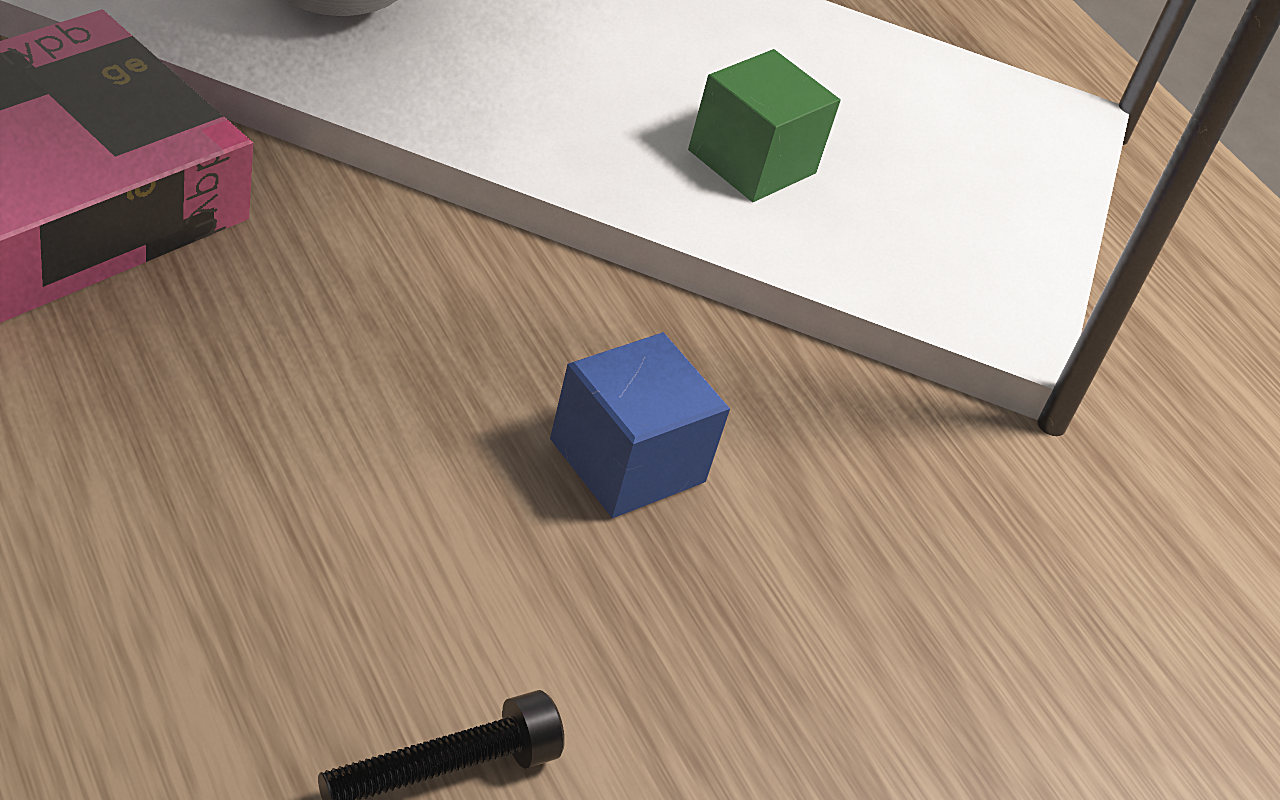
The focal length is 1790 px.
**Question:** What depth does the camera see the point at (761, 236) at? [inches]
**Answer:** 20.1 inches

**Question:** What's the z-distance of the cube at (638, 423) from the camera? [inches]
**Answer:** 16.7 inches

**Question:** how much deeper in the frame is the block at (763, 124) than the bolt at (513, 734)
[inches]
**Answer:** 4.9 inches

**Question:** How far is the cube at (638, 423) away from the block at (763, 124)? [inches]
**Answer:** 4.7 inches

